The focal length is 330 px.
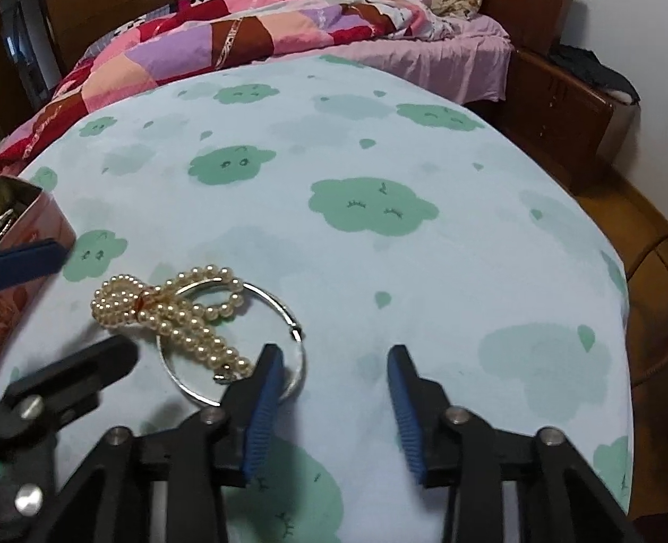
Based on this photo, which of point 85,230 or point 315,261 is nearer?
point 315,261

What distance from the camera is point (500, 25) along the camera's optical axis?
3.403 feet

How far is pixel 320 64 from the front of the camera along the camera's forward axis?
1.005ft

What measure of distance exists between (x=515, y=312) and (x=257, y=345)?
114 millimetres

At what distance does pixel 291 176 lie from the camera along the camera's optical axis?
19.5 centimetres

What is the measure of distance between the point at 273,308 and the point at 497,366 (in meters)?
0.10

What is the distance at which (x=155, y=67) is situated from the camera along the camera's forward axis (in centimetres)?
64.2

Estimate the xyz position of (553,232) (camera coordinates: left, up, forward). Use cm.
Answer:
(-12.4, 2.2, 15.2)

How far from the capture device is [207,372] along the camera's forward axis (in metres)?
0.12

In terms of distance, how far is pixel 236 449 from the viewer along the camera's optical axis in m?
0.07

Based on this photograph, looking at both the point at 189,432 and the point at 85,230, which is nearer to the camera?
the point at 189,432

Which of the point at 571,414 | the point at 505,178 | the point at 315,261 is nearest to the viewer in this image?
the point at 571,414

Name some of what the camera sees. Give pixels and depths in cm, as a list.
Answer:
- worktop (447, 281): 14.3 cm

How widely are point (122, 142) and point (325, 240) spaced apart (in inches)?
9.71

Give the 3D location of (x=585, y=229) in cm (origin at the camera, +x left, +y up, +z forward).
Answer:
(-15.7, 2.6, 15.7)

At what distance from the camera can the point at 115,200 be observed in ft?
0.66

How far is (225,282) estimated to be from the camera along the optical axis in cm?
14.9

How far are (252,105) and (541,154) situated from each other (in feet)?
4.51
